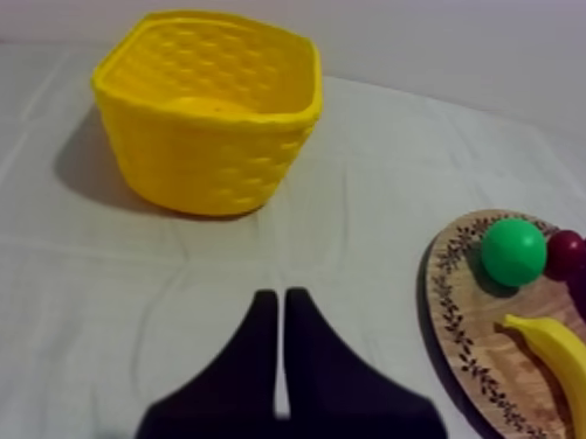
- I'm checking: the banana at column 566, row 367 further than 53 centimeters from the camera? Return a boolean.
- False
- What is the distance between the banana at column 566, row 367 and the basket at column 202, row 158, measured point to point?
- Around 36 centimeters
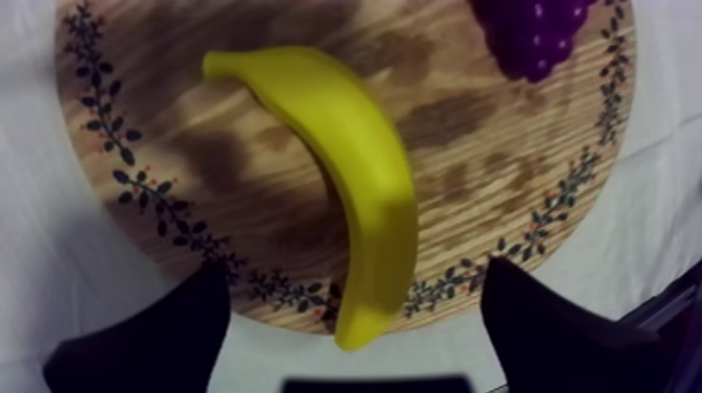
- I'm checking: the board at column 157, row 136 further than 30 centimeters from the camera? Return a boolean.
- False
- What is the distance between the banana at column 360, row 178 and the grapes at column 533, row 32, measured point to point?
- Around 11 centimeters
